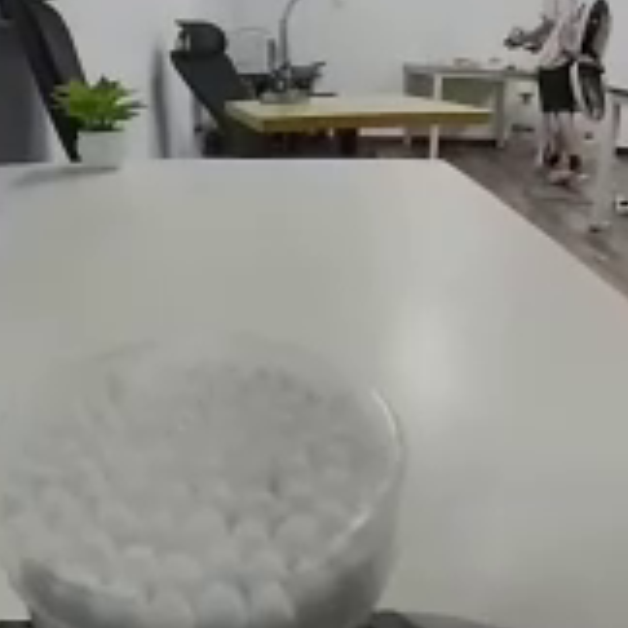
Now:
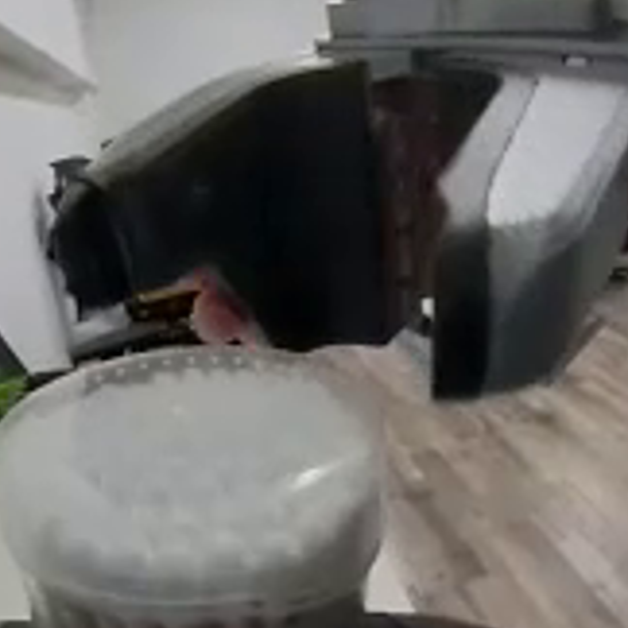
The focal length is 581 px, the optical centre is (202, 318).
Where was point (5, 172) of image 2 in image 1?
[132, 18]
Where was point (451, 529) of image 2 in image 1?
hidden
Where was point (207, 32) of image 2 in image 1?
out of view
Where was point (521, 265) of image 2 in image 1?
moved
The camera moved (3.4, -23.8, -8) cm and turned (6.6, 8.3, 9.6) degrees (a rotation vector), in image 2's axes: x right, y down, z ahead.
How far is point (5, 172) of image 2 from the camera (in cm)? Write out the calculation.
In image 1: (132, 18)
Lens distortion: too large to triangulate
Depth: about 207.0 cm
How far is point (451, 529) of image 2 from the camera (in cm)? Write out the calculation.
In image 1: hidden, so can't triangulate
Depth: about 147.6 cm
